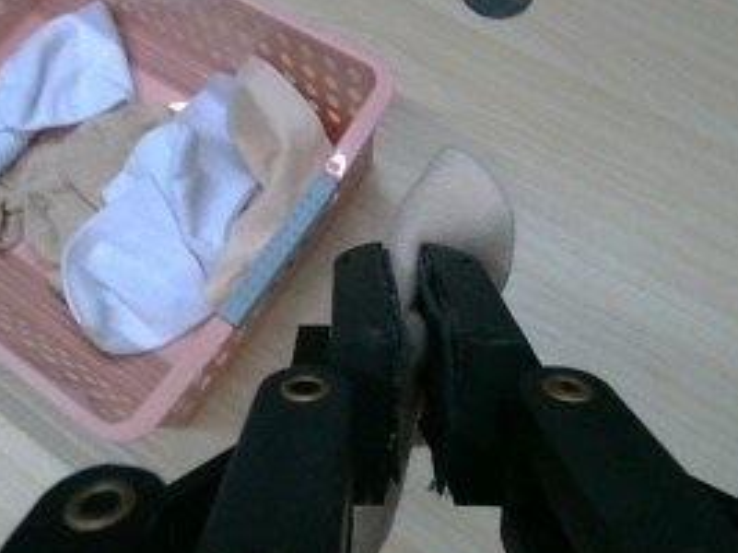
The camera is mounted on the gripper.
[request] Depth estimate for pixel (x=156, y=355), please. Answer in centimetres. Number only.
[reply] 33
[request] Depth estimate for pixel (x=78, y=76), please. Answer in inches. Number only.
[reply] 15
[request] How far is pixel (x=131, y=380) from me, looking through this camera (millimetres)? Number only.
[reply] 324
